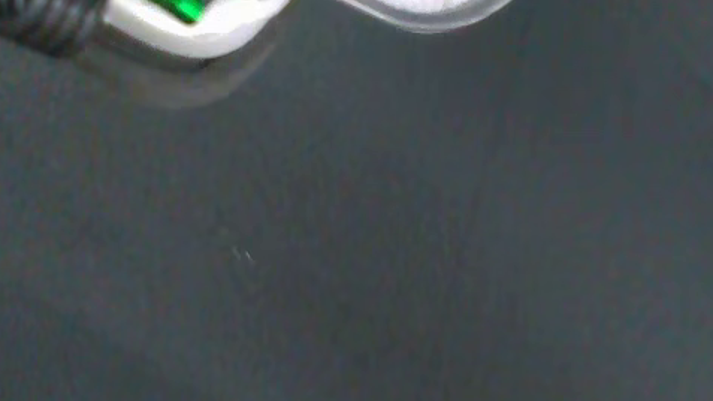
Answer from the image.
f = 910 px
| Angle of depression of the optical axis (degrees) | 45 |
